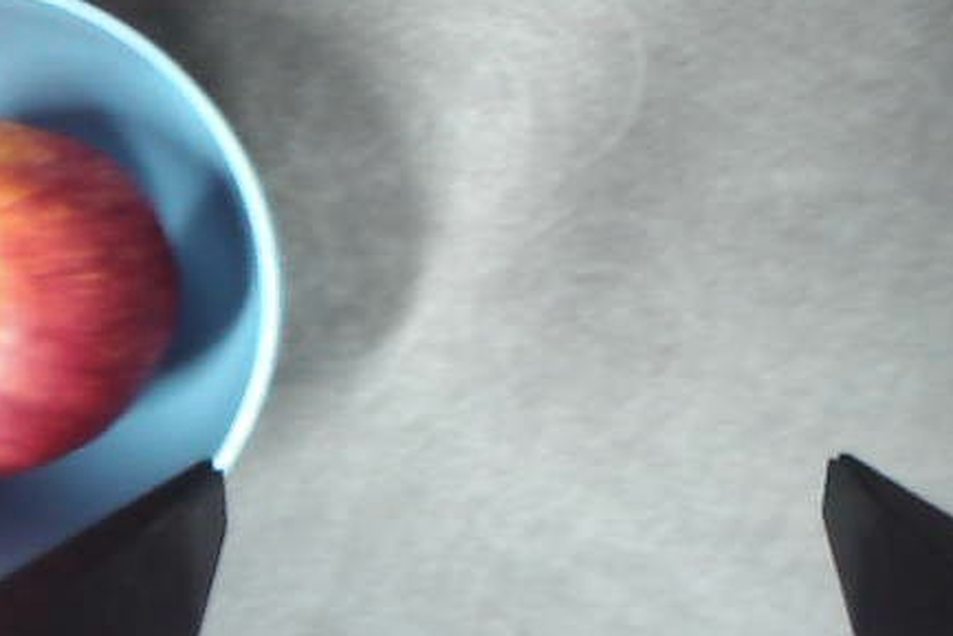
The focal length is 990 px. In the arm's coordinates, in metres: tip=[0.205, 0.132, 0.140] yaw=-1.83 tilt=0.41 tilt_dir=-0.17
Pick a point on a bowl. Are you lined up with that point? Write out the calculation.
Bowl: pixel (232, 234)
Going straight down, the gripper lands at: (544, 392)
Gap right in the image ≈ -0.073 m
Gap up in the image ≈ 0.038 m
Image right, in the arm's axes = (cos(yaw), sin(yaw)) = (cos(-1.83), sin(-1.83)) = (-0.256, -0.967)
Image up, in the arm's axes = (-sin(yaw), cos(yaw)) = (0.967, -0.256)
Move = gap right × image right + gap up × image up = -0.073 × (-0.256, -0.967) + 0.038 × (0.967, -0.256) = (0.055, 0.061) m
New position = tip + move = (0.205, 0.132) + (0.055, 0.061) = (0.260, 0.193) m
Distance to move = √(0.055² + 0.061²) = 0.082 m
Lined up (within 0.02 m)? 0.082 ≥ 0.02, so no
